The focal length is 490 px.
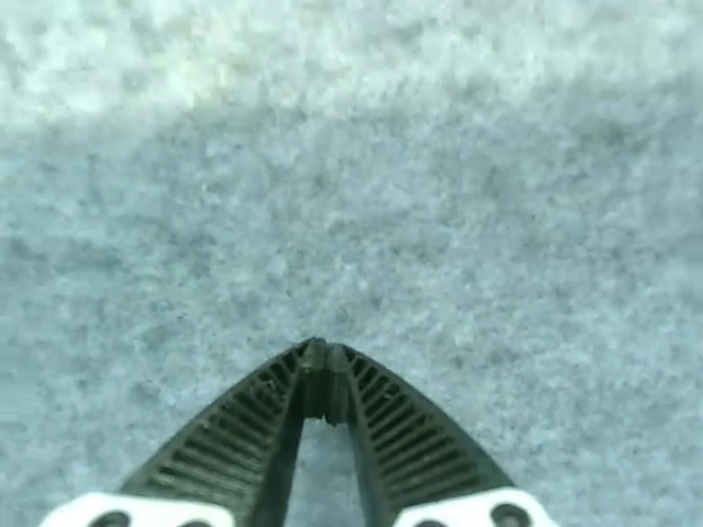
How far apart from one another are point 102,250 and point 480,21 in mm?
110

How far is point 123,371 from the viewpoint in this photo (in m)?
0.128

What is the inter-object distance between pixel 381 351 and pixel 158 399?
0.059 metres

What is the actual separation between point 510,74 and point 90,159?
0.107 m

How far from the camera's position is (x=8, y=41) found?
129mm

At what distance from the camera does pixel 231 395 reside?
100mm

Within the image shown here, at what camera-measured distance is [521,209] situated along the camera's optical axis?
12.0cm

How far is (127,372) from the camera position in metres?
0.128

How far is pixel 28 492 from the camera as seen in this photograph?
0.425 ft

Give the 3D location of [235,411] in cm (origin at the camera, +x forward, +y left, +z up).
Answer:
(9.6, 2.5, -2.8)

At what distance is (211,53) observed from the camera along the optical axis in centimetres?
12.4

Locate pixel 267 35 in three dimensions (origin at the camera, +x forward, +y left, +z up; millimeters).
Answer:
(123, 24, 57)

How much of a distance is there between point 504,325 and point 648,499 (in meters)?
0.053

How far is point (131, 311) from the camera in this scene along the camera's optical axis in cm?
12.8

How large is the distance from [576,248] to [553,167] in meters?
0.020

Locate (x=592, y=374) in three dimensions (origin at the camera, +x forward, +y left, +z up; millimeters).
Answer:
(119, -54, -26)

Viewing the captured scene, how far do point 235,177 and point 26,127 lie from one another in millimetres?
57

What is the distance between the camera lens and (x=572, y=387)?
119 millimetres
